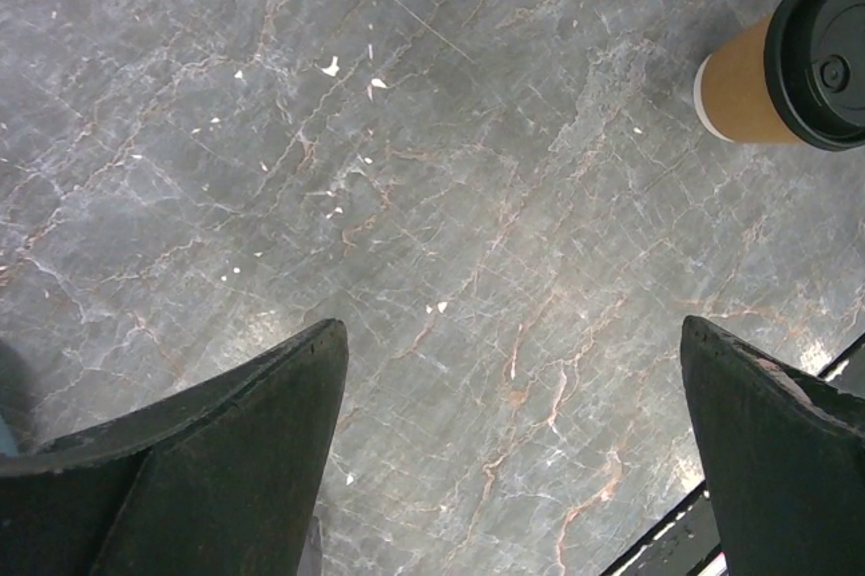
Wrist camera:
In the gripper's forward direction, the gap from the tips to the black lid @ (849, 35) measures 17.8 cm.
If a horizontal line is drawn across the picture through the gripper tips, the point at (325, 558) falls below it.
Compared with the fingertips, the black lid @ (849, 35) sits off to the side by 16.3 cm to the right.
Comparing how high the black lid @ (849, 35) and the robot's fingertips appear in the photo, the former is higher.
